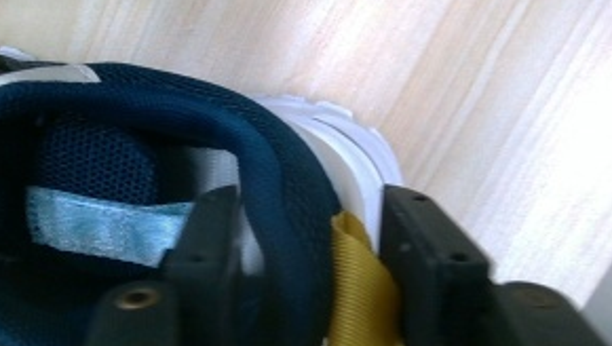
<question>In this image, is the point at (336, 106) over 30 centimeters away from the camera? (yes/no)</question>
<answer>No</answer>
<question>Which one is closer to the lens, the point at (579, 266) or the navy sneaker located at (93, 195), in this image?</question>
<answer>navy sneaker located at (93, 195)</answer>
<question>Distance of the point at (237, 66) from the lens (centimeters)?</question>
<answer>18</answer>
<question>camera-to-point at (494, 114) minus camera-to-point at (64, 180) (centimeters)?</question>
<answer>6</answer>
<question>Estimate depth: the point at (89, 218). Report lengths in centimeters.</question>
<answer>12</answer>
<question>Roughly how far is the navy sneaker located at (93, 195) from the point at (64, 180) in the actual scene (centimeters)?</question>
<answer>1</answer>
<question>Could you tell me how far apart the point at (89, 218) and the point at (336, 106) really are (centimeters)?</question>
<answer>10</answer>
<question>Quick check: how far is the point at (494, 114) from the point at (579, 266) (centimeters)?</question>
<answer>7</answer>
